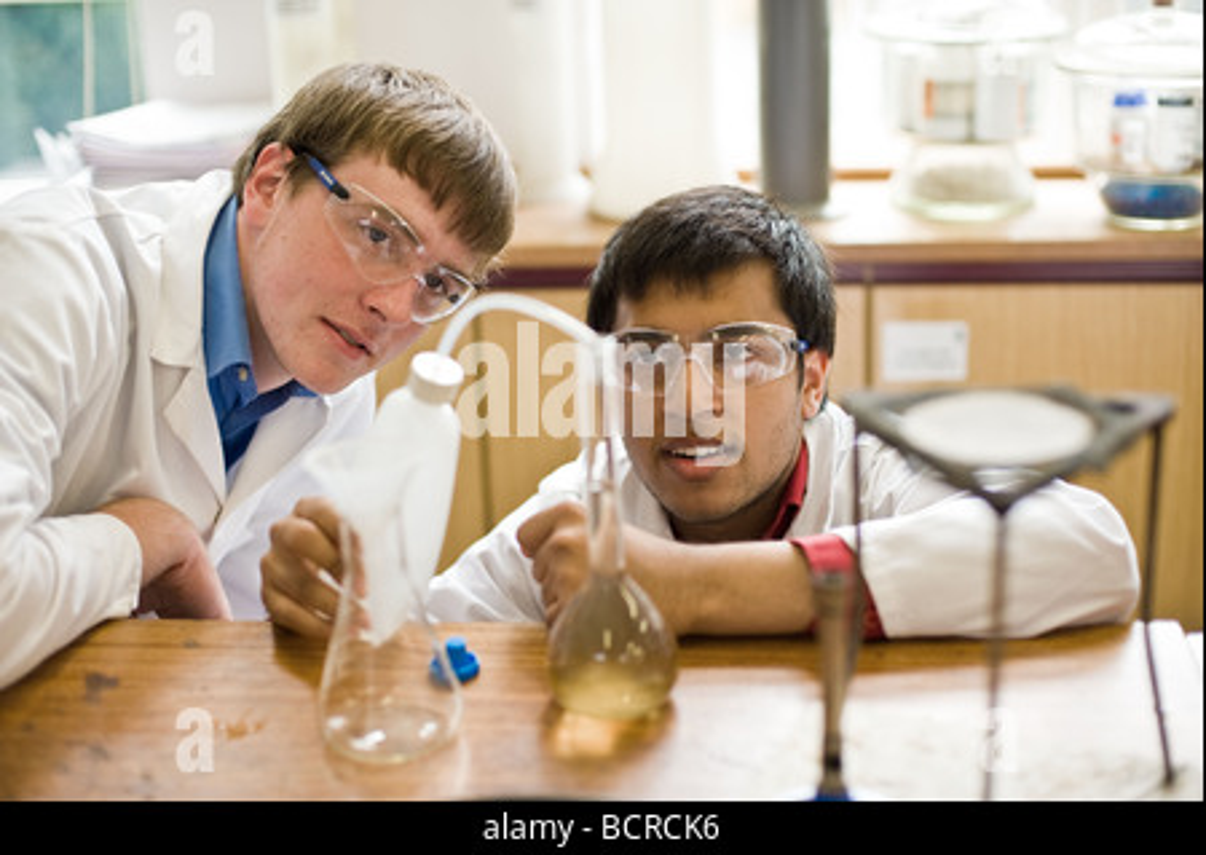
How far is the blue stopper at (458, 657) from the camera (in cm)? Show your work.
Edges: (429, 663), (480, 663)
True size ≈ 3.8 cm
Size in pixels = 480 − 429 = 51 px
Focal length ≈ 1510 px
Distance = focal length × true size / size in pixels = 1510 × 3.8 / 51 = 112.5 cm
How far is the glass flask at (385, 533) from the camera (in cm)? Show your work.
Edges: (416, 355), (414, 760)
True size ≈ 27.3 cm
Size in pixels = √((416 − 414)² + (760 − 355)²) = 405 px
Distance = focal length × true size / size in pixels = 1510 × 27.3 / 405 = 101.8 cm
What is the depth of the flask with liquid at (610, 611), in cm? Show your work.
Edges: (610, 338), (610, 720)
True size ≈ 26.4 cm
Size in pixels = 720 − 338 = 382 px
Distance = focal length × true size / size in pixels = 1510 × 26.4 / 382 = 104.4 cm
